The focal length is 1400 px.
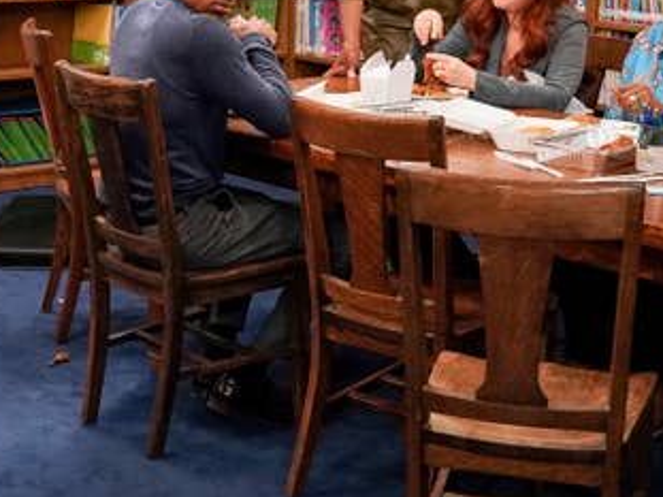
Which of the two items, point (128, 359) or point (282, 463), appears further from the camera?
point (128, 359)

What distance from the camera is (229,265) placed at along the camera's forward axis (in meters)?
3.28

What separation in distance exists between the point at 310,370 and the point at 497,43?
1.17m

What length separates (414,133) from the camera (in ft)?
8.63

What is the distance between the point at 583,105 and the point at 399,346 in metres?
1.31

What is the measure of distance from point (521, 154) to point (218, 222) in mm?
734

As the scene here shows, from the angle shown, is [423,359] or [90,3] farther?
[90,3]

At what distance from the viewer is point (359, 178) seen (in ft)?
9.17

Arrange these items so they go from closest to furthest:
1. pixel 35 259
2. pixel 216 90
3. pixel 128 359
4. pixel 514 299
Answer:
pixel 514 299 → pixel 216 90 → pixel 128 359 → pixel 35 259

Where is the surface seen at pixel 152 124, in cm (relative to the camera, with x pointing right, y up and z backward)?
(-39, 27, -302)

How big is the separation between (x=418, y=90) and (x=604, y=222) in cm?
175

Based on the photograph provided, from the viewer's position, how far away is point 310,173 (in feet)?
9.49

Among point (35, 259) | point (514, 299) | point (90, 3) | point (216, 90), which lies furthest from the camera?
point (90, 3)

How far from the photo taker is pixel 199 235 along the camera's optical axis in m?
3.27

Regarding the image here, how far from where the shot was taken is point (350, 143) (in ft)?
8.91

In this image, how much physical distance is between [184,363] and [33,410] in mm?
407

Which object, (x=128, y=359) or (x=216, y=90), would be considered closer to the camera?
(x=216, y=90)

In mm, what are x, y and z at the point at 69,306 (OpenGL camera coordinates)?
(-742, -162, -3972)

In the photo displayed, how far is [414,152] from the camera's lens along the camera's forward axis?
265 centimetres

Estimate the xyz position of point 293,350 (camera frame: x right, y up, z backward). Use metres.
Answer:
(-0.09, -0.25, -3.42)

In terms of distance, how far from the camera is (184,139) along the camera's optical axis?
3.33 m

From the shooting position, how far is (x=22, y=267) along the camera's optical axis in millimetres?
4746

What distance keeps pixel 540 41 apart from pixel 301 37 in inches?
112
